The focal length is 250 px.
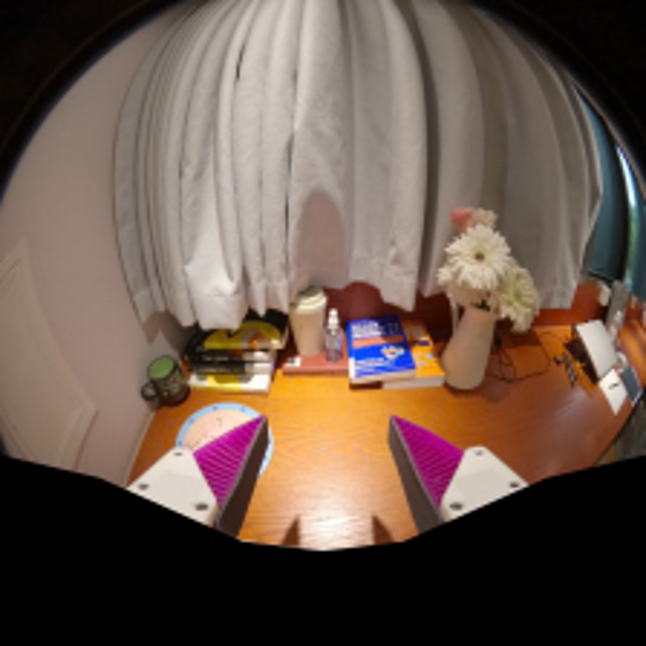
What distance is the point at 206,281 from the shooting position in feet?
1.338

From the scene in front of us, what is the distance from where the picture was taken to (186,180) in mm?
327

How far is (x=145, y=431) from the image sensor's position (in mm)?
442

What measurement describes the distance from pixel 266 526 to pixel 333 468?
16.5 centimetres

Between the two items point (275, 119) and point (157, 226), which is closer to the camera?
point (275, 119)

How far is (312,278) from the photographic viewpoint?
1.757 ft

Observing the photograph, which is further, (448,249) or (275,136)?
(448,249)

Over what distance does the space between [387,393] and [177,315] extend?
482 millimetres

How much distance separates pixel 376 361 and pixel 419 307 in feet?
0.772

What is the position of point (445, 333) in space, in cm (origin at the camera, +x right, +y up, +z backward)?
(36.0, -3.2, -68.6)

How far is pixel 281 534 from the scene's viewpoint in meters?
0.290

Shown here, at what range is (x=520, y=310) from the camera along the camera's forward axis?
33.5cm

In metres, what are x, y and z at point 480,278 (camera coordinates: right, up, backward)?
(0.237, 0.067, -0.325)

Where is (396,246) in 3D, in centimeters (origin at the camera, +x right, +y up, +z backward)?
(13.3, 13.8, -43.2)

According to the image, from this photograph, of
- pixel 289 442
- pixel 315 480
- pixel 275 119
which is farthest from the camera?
pixel 289 442

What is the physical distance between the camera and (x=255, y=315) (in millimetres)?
668

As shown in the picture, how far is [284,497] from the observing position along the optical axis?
352 millimetres

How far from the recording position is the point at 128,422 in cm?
39.3

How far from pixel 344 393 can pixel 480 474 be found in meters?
0.482

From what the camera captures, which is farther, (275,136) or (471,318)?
(471,318)

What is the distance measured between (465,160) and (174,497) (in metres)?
0.581

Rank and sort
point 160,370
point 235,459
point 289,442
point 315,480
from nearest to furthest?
point 235,459 < point 315,480 < point 289,442 < point 160,370

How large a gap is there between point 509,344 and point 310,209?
699 millimetres
